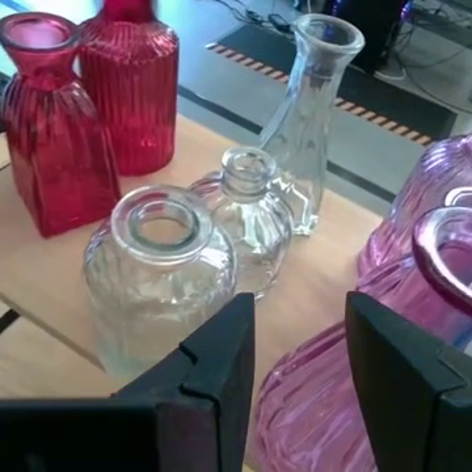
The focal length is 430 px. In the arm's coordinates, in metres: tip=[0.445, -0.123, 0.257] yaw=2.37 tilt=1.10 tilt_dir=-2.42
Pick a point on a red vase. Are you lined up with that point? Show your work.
Red vase: at (60, 150)
Going straight down, the gripper lands at: (258, 426)
Gap right in the image ≈ -0.109 m
Gap up in the image ≈ 0.122 m
Image right, in the arm's axes = (cos(yaw), sin(yaw)) = (cos(2.37), sin(2.37)) = (-0.717, 0.697)
Image up, in the arm's axes = (-sin(yaw), cos(yaw)) = (-0.697, -0.717)
Move = gap right * image right + gap up * image up = -0.109 * (-0.717, 0.697) + 0.122 * (-0.697, -0.717) = (-0.007, -0.163) m
Target = tip + move = (0.445, -0.123) + (-0.007, -0.163) = (0.438, -0.286) m
Distance to move = sqrt((-0.007)^2 + (-0.163)^2) = 0.163 m
Lined up (within 0.02 m)? 0.163 >= 0.02, so no
